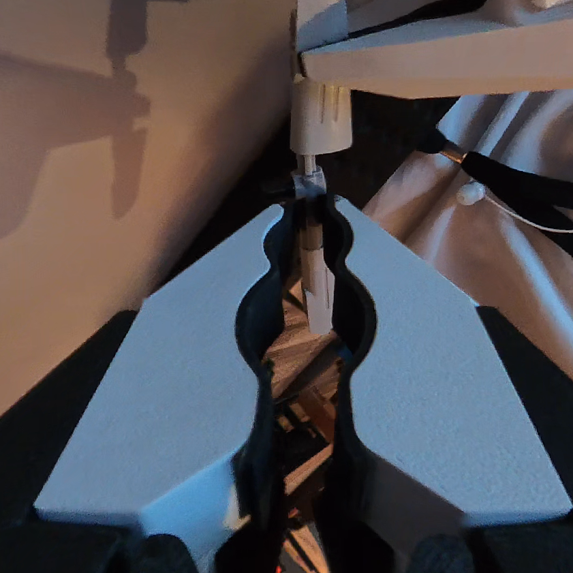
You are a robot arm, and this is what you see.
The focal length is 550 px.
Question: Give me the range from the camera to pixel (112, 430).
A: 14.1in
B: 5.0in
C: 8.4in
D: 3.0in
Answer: D

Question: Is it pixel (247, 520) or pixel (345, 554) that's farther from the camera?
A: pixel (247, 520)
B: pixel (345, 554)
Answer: B

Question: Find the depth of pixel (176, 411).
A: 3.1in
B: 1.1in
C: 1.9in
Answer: A

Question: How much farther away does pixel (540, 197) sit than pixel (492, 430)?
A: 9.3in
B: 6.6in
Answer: A

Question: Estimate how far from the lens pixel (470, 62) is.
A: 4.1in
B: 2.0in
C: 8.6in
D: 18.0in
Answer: A

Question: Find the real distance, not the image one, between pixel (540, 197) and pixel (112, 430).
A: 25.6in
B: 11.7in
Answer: B

